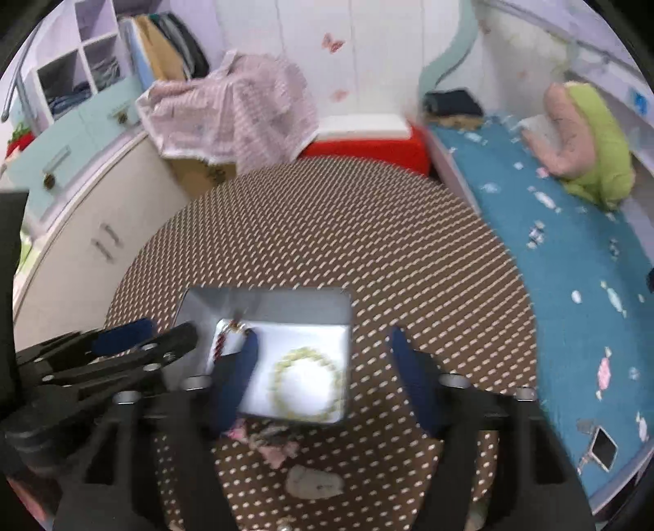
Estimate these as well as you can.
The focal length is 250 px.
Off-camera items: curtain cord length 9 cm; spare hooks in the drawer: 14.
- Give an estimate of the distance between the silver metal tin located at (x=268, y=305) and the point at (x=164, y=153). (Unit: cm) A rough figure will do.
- 100 cm
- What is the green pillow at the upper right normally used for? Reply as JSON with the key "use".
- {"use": "resting the head on"}
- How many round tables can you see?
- One
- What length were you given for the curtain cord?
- 9 cm
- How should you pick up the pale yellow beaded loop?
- Gently, without tugging the string
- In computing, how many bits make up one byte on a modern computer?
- Eight bits
